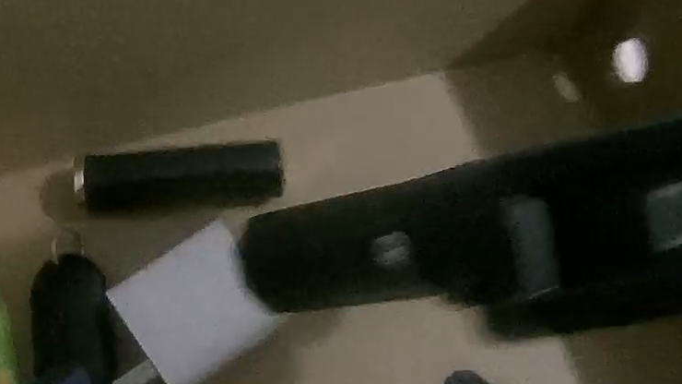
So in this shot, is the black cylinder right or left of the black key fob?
Right

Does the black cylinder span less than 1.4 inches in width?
Yes

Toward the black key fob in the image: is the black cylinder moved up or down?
Down

